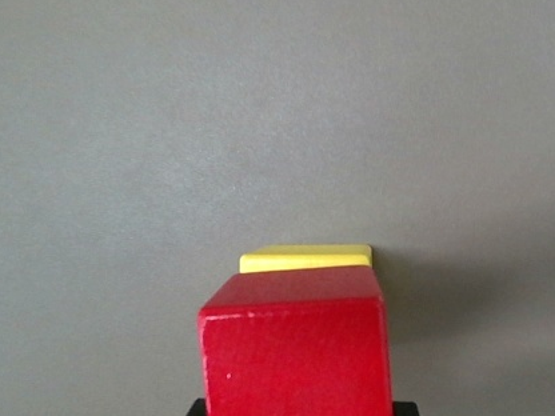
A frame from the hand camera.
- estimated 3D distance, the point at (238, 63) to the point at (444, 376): 18 cm
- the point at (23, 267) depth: 27 cm
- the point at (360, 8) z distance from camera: 23 cm
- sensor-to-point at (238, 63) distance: 25 cm
